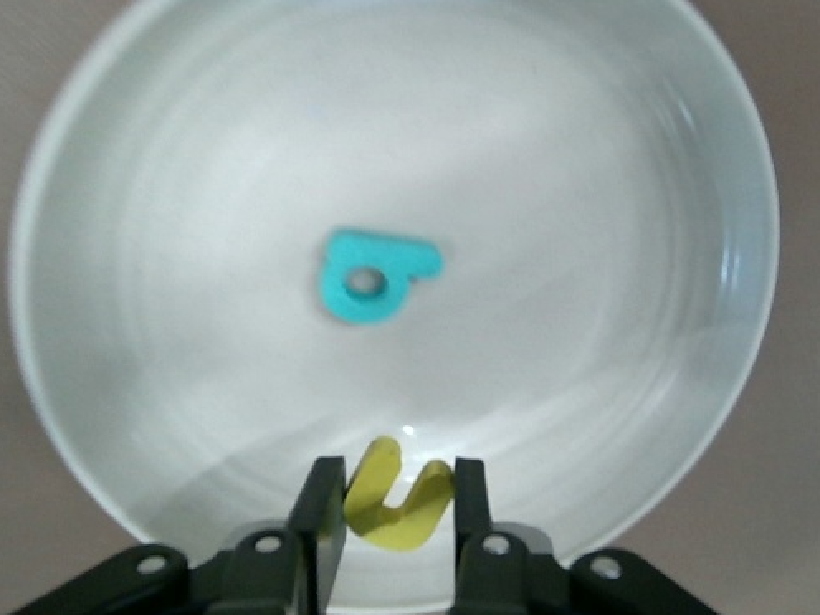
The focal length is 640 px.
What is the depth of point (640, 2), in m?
0.154
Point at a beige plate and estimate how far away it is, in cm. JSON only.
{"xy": [128, 116], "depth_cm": 14.4}
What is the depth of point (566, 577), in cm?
11.5
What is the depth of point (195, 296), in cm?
17.1
